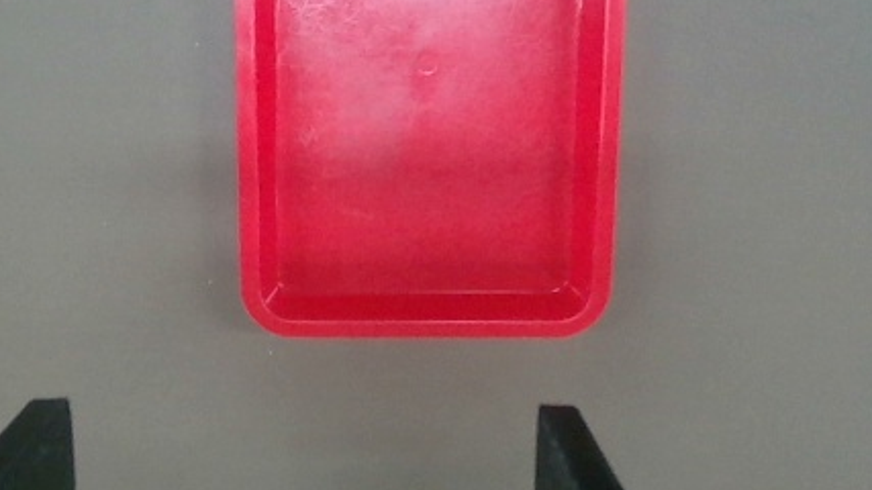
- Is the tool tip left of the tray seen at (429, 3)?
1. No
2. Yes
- 2
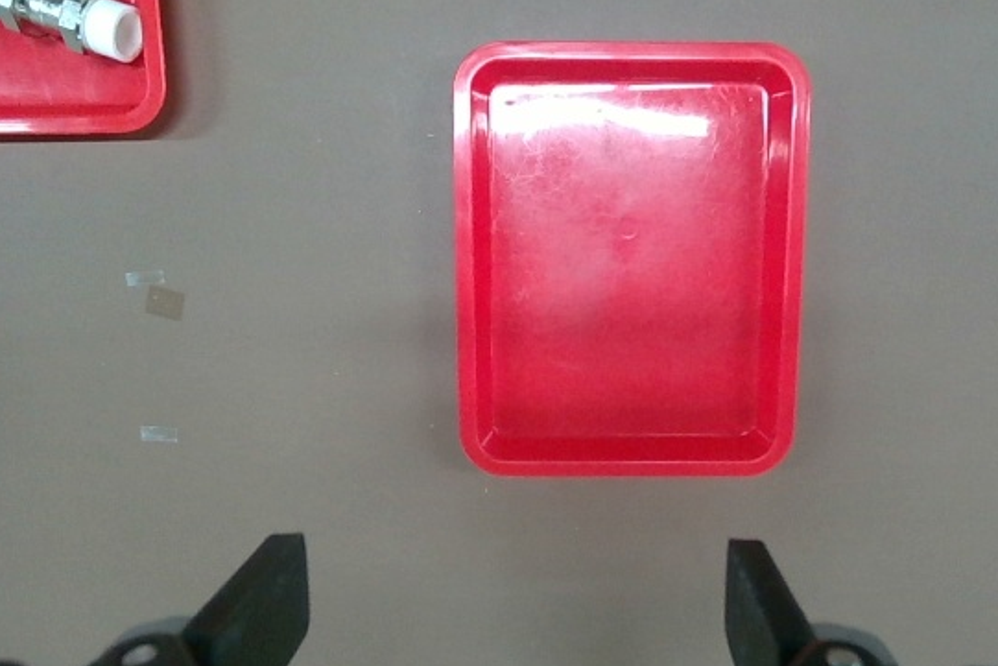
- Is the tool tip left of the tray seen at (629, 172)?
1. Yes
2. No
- 1
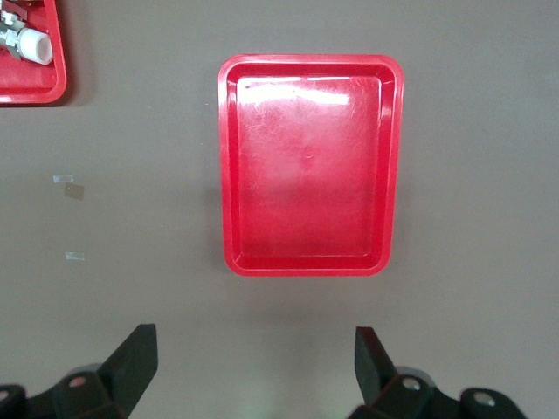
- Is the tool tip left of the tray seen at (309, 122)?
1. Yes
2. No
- 1
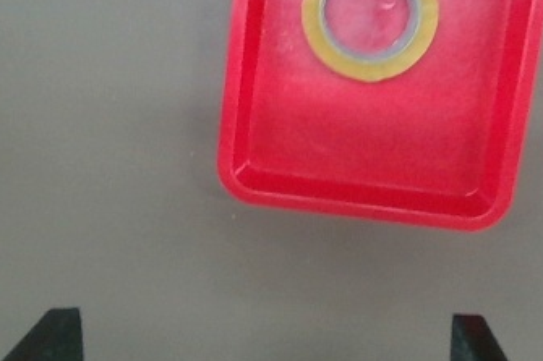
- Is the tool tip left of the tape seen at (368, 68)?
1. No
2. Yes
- 2
